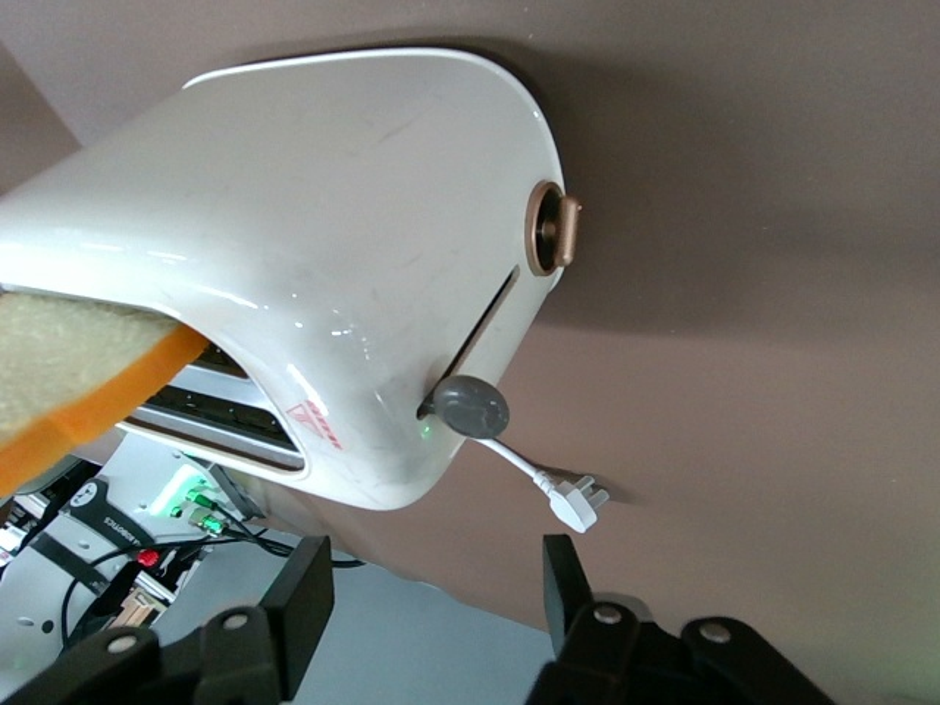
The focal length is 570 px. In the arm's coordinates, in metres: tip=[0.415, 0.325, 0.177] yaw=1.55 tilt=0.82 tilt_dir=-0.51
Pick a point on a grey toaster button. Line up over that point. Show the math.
Grey toaster button: at (467, 409)
Where the gripper would land: (624, 207)
Offset right in the picture ≈ -0.009 m
Offset up in the picture ≈ 0.014 m (measured parallel to the ground, though from here the point appears below the landing spot)
Picture right, in the arm's axes = (cos(yaw), sin(yaw)) = (cos(1.55), sin(1.55)) = (0.021, 1.000)
Picture up, in the arm's axes = (-sin(yaw), cos(yaw)) = (-1.000, 0.021)
Move = offset right × picture right + offset up × picture up = -0.009 × (0.021, 1.000) + 0.014 × (-1.000, 0.021) = (-0.014, -0.009) m
Goal = tip + move = (0.415, 0.325) + (-0.014, -0.009) = (0.401, 0.316) m
Length of the move = √((-0.014)² + (-0.009)²) = 0.017 m
Lined up before the move (within 0.02 m)? 0.017 < 0.02, so yes
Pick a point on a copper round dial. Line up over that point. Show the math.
Copper round dial: at (552, 232)
Where the gripper would land: (624, 207)
Offset right in the picture ≈ -0.019 m
Offset up in the picture ≈ 0.010 m (measured parallel to the ground, though from here the point appears below the landing spot)
Picture right, in the arm's axes = (cos(yaw), sin(yaw)) = (cos(1.55), sin(1.55)) = (0.021, 1.000)
Picture up, in the arm's axes = (-sin(yaw), cos(yaw)) = (-1.000, 0.021)
Move = offset right × picture right + offset up × picture up = -0.019 × (0.021, 1.000) + 0.010 × (-1.000, 0.021) = (-0.010, -0.019) m
Goal = tip + move = (0.415, 0.325) + (-0.010, -0.019) = (0.405, 0.306) m
Length of the move = √((-0.010)² + (-0.019)²) = 0.021 m
Lined up before the move (within 0.02 m)? 0.021 ≥ 0.02, so no
